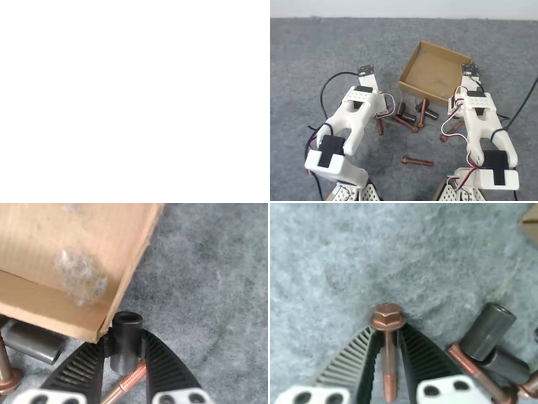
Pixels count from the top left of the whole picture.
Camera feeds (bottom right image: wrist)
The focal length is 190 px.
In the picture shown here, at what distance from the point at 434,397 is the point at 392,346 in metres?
0.050

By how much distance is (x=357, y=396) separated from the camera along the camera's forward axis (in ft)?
0.239

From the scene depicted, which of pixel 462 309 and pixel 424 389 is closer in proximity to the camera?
pixel 424 389

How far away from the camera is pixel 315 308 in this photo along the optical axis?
4.18 inches

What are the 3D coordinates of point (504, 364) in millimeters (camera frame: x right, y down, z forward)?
(62, 37, 116)

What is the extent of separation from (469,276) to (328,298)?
79 millimetres

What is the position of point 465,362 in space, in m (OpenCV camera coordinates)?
(0.040, 0.037, 0.120)

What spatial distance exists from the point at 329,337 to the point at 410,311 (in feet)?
0.166

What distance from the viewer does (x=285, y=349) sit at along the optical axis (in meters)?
0.116

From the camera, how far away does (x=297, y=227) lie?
0.294 ft

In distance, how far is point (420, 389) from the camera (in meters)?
0.072

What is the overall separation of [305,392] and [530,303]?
4.93 inches

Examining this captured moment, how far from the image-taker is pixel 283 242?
3.62 inches

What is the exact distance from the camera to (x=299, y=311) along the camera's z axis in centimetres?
10.7

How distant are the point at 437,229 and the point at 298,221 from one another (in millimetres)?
66

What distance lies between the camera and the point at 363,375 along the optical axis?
83 mm

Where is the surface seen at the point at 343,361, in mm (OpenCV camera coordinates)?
(-28, 27, 90)

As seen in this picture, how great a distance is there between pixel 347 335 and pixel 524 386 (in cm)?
12.5

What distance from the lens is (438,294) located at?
108mm

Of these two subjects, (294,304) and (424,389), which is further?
(294,304)
